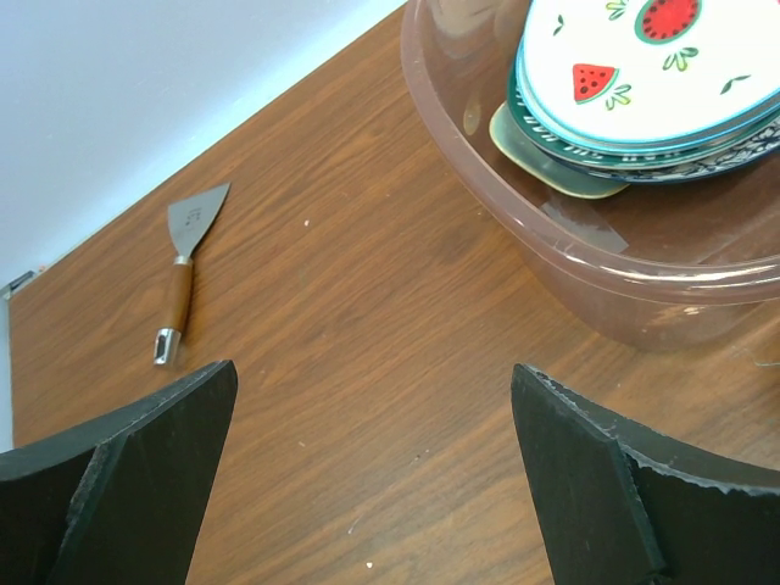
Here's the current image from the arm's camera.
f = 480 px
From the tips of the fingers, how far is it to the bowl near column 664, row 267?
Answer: Approx. 12.1 centimetres
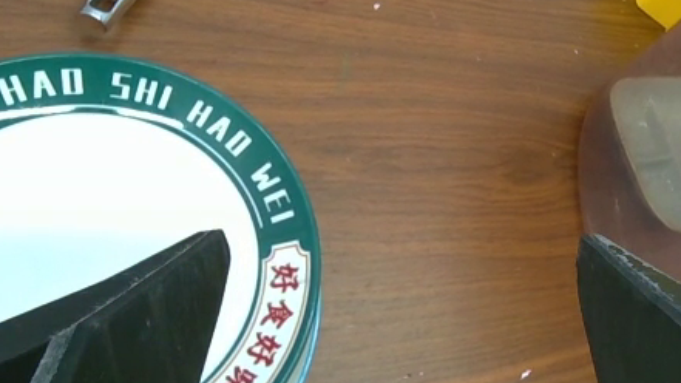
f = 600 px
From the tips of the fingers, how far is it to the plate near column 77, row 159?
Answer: Approx. 20.8 centimetres
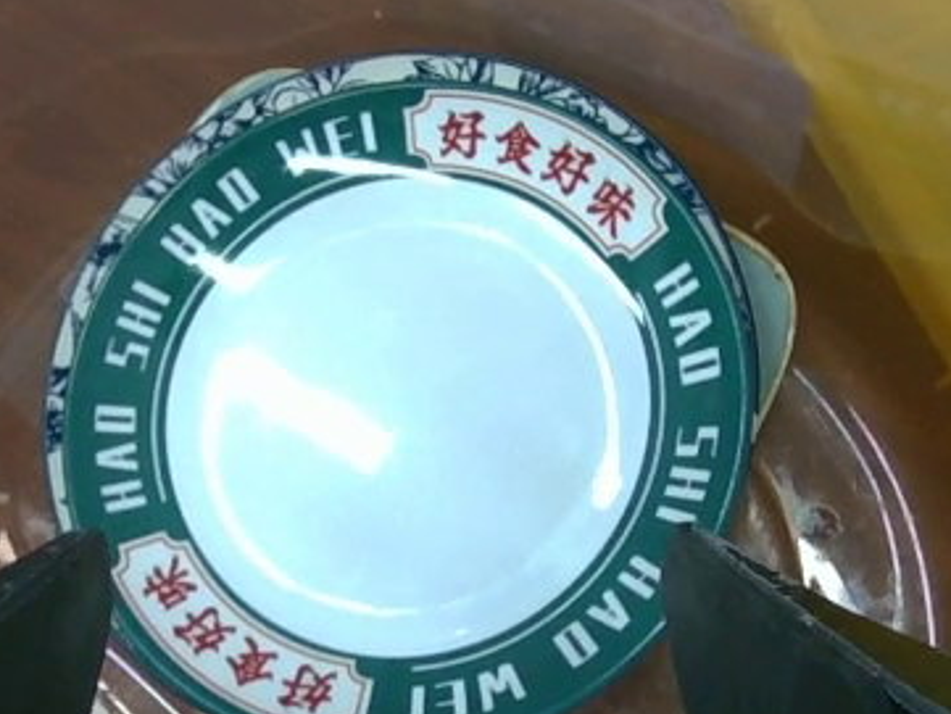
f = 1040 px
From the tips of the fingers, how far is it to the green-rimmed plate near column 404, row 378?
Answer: Approx. 16.8 centimetres
